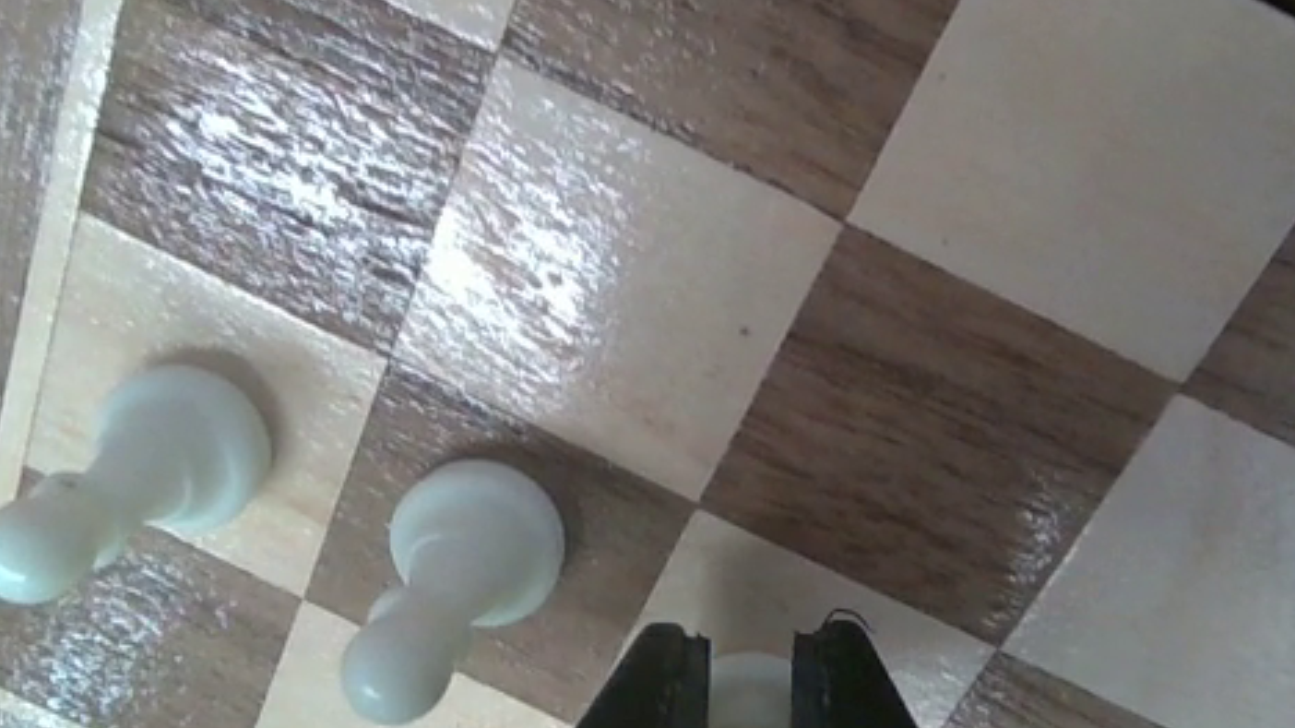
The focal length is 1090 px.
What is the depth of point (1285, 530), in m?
0.091
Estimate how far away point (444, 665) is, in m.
0.083
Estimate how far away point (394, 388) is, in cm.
9.8
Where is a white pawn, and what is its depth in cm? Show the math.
Location: (181, 463)
Opposite edges: (25, 603), (236, 391)
Size in pixels = sqrt((236 - 25)^2 + (603 - 391)^2) = 299 px
Actual size ≈ 2.4 cm
Distance = focal length * actual size / size in pixels = 1090 * 2.4 / 299 = 8.7 cm
